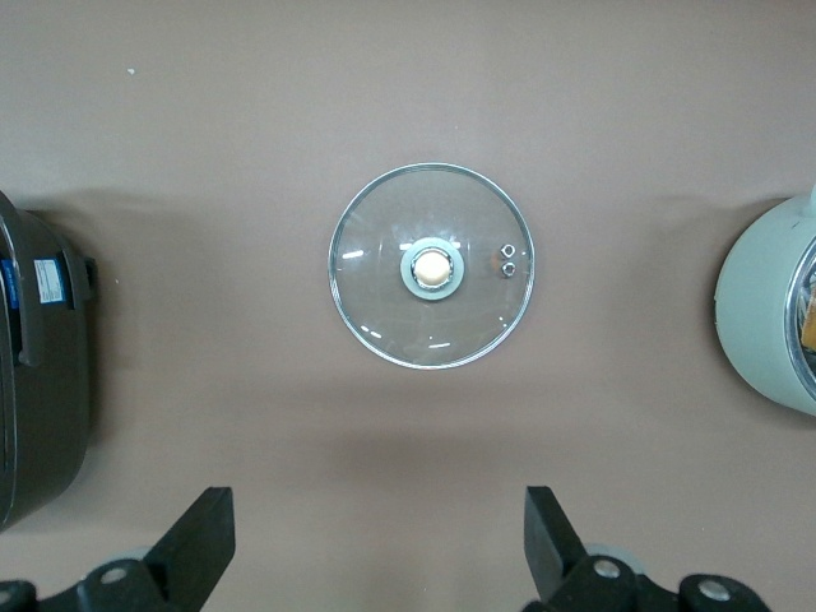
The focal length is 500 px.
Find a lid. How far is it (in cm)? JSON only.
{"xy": [431, 249], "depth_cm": 54.1}
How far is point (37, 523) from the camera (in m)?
0.629
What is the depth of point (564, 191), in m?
0.568
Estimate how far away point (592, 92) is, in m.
0.556
